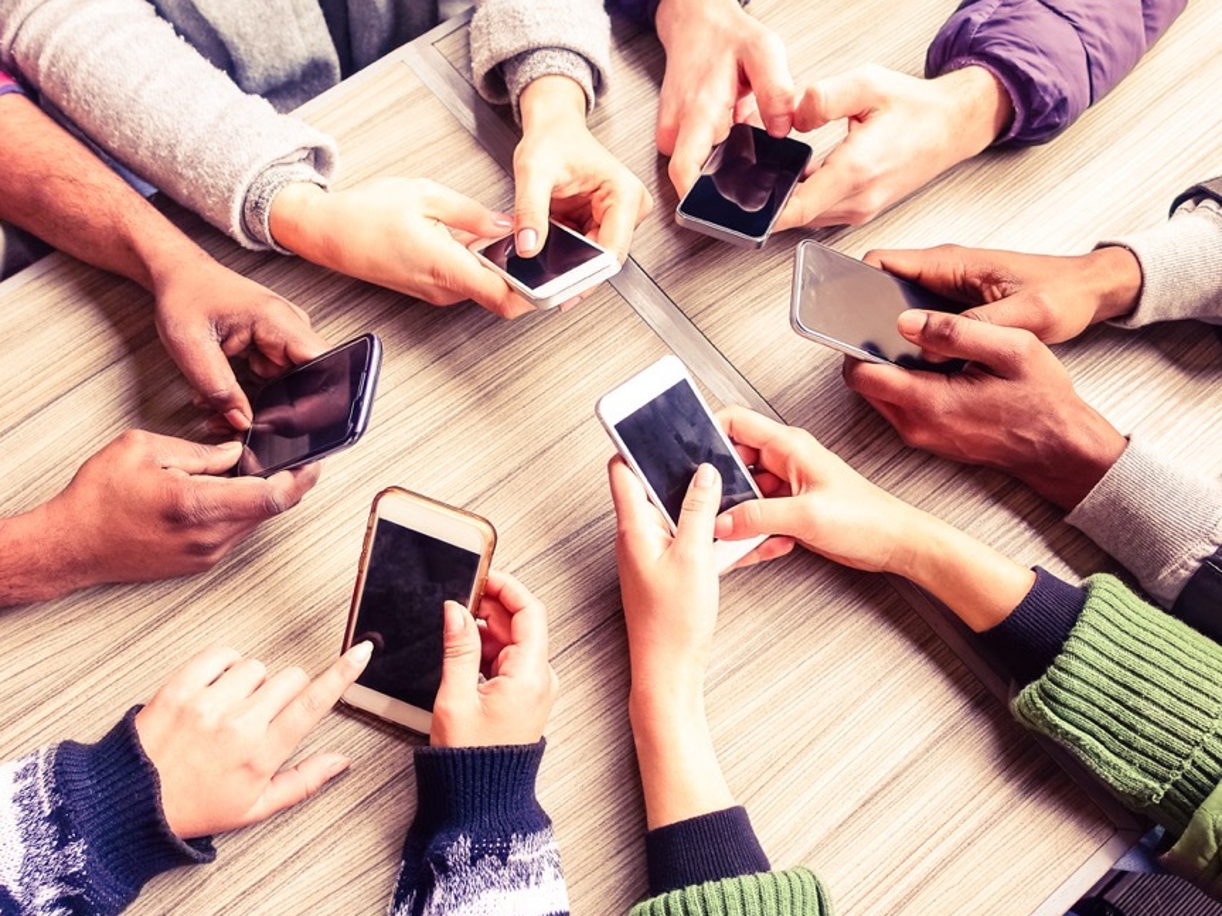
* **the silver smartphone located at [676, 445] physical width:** 5.6 cm
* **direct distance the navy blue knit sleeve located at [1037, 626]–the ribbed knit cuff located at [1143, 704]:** 6.8 cm
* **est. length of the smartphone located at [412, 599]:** 12.5 cm
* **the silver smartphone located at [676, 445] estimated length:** 12.2 cm
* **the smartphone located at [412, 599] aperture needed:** 7.0 cm
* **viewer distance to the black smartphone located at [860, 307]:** 69.9 cm
